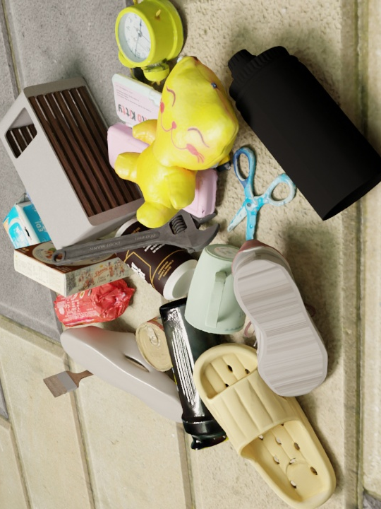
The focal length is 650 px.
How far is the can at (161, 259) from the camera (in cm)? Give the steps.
Opposite edges: (118, 229), (188, 292)
Actual size across the line of sight ~ 14.1 cm
Size in pixels = sqrt((188 - 118)**2 + (292 - 229)**2) = 94 px
Distance from the camera = focal length * actual size / size in pixels = 650 * 14.1 / 94 = 97.5 cm
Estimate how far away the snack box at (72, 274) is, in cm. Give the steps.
Opposite edges: (14, 250), (130, 275)
Actual size across the line of sight ~ 19.6 cm
Size in pixels = sqrt((130 - 14)**2 + (275 - 250)**2) = 119 px
Distance from the camera = focal length * actual size / size in pixels = 650 * 19.6 / 119 = 107.1 cm
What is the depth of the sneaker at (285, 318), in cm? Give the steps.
Opposite edges: (255, 239), (302, 395)
Actual size across the line of sight ~ 20.8 cm
Size in pixels = sqrt((302 - 255)**2 + (395 - 239)**2) = 163 px
Distance from the camera = focal length * actual size / size in pixels = 650 * 20.8 / 163 = 82.9 cm
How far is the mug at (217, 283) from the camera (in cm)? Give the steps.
Opposite edges: (217, 243), (217, 334)
Actual size across the line of sight ~ 12.2 cm
Size in pixels = 334 - 243 = 91 px
Distance from the camera = focal length * actual size / size in pixels = 650 * 12.2 / 91 = 87.1 cm
